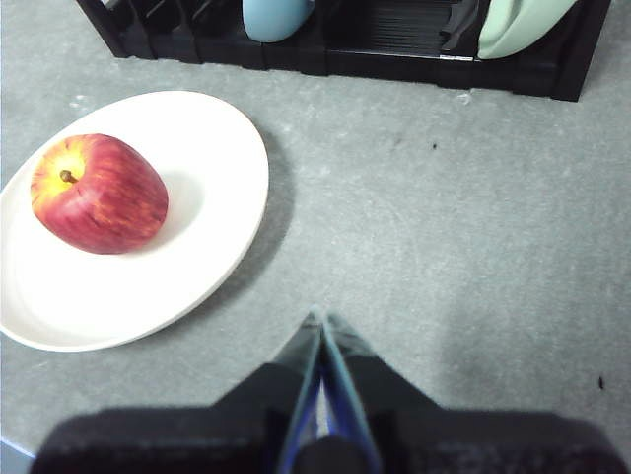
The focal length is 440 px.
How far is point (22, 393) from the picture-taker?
26.1 centimetres

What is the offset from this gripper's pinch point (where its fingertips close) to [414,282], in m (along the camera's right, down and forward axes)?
(0.051, 0.000, 0.115)

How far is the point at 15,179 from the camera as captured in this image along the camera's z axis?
322 mm

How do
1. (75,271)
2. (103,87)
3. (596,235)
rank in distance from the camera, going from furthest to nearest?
(103,87), (75,271), (596,235)

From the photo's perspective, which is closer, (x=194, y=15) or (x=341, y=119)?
(x=341, y=119)

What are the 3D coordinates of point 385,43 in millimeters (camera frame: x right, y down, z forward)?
(48, -150, 349)

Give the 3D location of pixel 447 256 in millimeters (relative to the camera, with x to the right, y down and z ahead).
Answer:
(70, 12, 253)

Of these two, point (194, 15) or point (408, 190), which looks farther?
point (194, 15)

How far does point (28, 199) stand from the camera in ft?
1.052

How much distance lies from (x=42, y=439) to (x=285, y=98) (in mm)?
274

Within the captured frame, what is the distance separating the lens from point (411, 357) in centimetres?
22.8

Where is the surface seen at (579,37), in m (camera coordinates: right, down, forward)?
(0.148, -0.115, 0.257)

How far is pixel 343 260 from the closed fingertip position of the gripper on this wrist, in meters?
0.132

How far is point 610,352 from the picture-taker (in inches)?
8.31

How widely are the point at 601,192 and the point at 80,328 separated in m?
0.309

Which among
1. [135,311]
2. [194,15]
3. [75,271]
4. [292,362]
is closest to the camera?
[292,362]

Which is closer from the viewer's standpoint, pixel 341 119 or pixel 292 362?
pixel 292 362

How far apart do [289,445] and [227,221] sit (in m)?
0.222

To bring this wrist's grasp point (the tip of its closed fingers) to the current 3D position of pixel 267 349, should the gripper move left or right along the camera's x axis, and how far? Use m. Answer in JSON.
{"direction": "left", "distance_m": 0.031}

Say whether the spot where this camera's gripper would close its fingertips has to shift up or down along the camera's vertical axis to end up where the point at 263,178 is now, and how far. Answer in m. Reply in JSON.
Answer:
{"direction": "up", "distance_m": 0.062}

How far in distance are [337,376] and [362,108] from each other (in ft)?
0.860

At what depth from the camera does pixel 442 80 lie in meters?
0.317

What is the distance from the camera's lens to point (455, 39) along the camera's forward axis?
0.305m

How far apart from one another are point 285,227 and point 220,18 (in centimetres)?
22.8

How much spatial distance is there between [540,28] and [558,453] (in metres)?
0.254

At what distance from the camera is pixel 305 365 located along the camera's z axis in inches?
3.73

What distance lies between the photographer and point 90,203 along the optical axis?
244mm
